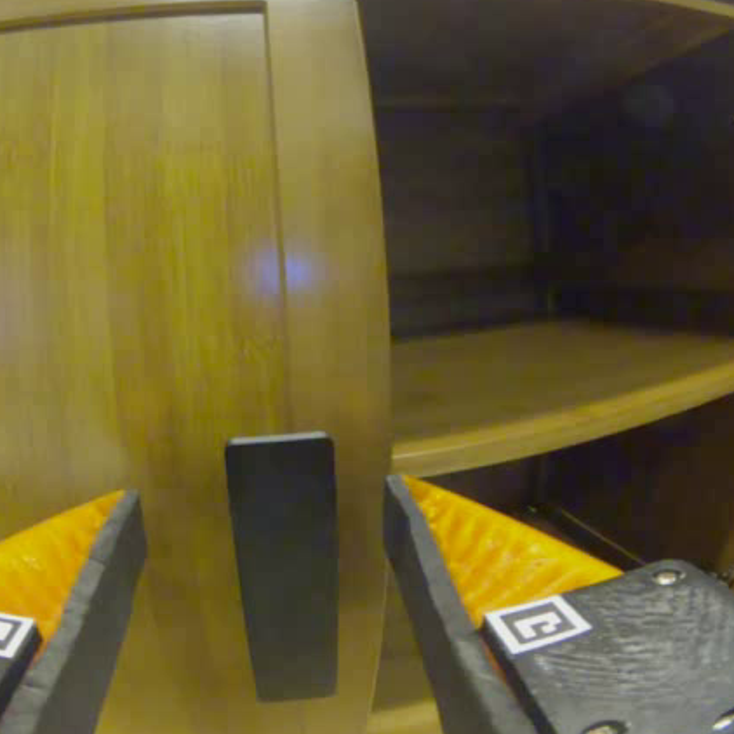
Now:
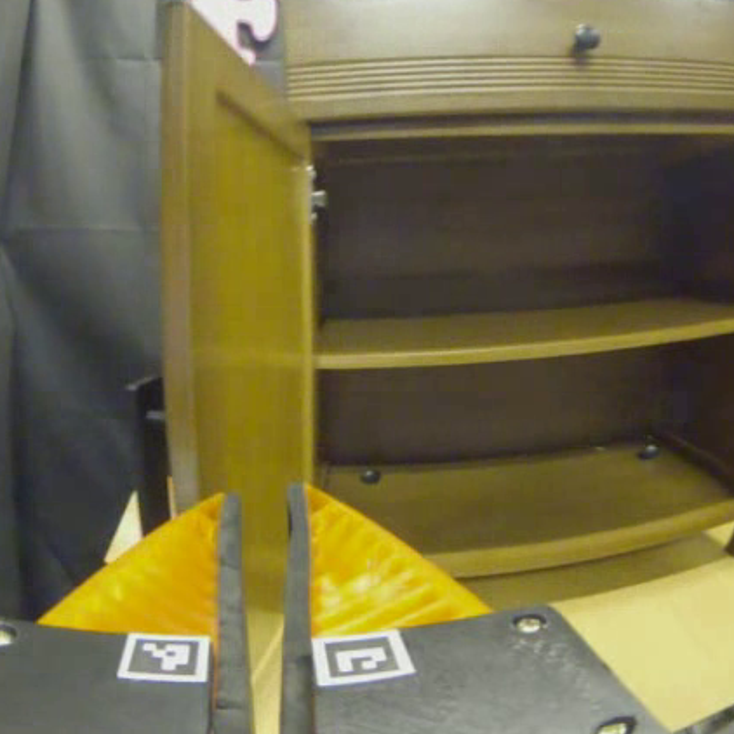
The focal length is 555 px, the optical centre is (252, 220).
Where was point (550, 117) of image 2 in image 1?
moved
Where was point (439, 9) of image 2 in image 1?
moved
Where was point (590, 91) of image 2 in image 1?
moved
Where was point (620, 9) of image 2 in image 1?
moved
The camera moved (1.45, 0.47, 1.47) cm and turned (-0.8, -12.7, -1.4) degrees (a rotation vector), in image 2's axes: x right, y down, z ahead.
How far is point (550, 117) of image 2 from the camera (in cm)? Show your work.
Match in image 1: it moved, so can't triangulate
Estimated depth ≈ 6.5 cm
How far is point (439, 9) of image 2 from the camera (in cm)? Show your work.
Match in image 1: it moved, so can't triangulate
Estimated depth ≈ 6.7 cm
